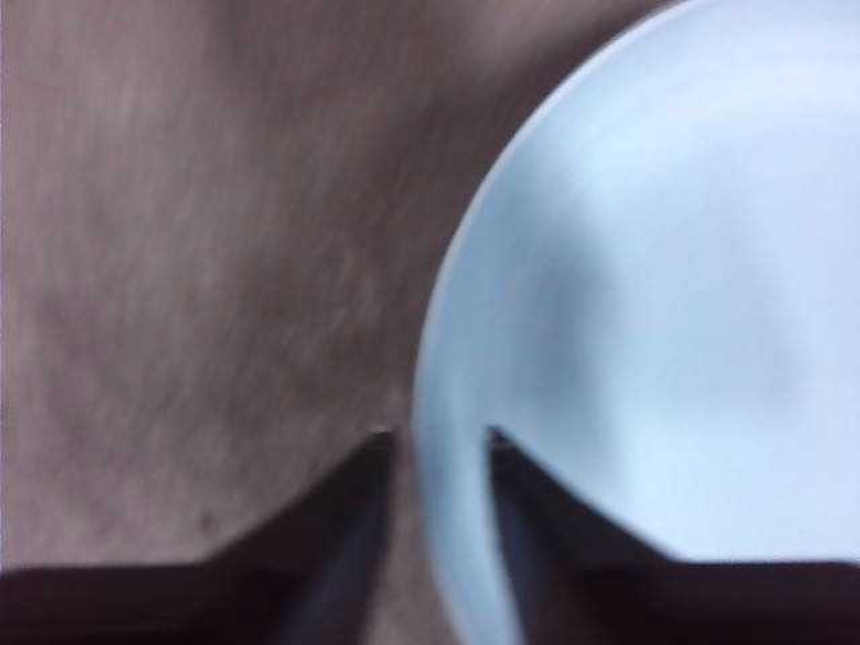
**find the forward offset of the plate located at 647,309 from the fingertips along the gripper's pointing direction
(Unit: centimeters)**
About 4.2 cm.

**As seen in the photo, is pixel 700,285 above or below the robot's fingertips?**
Above.

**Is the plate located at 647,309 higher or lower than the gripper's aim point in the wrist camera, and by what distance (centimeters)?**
2.0 cm up.

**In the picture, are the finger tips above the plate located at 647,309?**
Nope.

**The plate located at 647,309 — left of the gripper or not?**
Nope.

